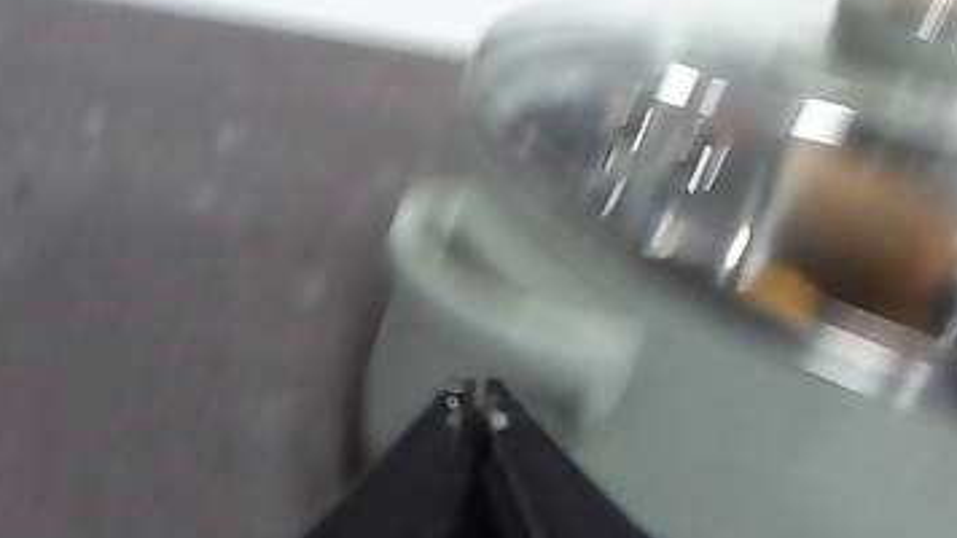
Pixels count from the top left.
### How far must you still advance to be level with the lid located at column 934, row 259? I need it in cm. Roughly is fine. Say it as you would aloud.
Twenty-seven centimetres.

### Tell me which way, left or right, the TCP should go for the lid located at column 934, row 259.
Right.

